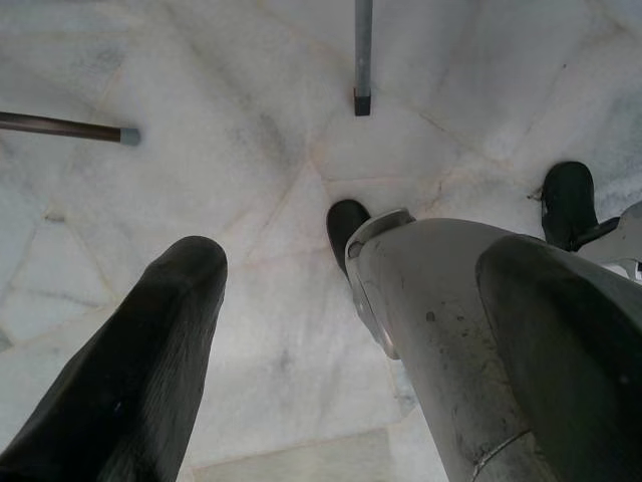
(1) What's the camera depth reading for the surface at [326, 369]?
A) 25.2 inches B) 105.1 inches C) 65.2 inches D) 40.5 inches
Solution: A) 25.2 inches
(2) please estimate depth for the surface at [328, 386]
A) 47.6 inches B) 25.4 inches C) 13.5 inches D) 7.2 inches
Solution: B) 25.4 inches
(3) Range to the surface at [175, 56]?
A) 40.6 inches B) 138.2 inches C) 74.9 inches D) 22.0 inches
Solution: D) 22.0 inches
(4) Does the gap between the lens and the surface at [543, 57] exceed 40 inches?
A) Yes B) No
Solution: B) No
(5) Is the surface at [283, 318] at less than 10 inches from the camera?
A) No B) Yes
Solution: A) No
